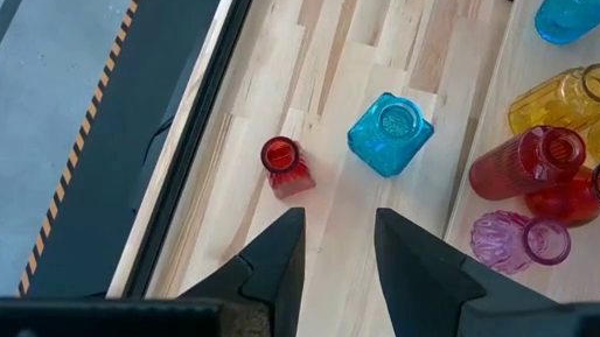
[INFO] camera depth of the spot at pixel (189, 161) (cm): 48.0
[INFO] the spot at pixel (237, 79) z distance from camera (cm): 50.2
[INFO] real distance the spot at pixel (237, 79) to the spot at pixel (258, 175) (cm): 13.3
[INFO] relative depth the spot at pixel (258, 175) wrt the spot at pixel (363, 144) (cm): 9.9
[INFO] farther of the spot at pixel (509, 219) and the spot at pixel (221, 128): spot at pixel (221, 128)
[INFO] camera-to-spot at pixel (546, 21) distance (cm): 41.8
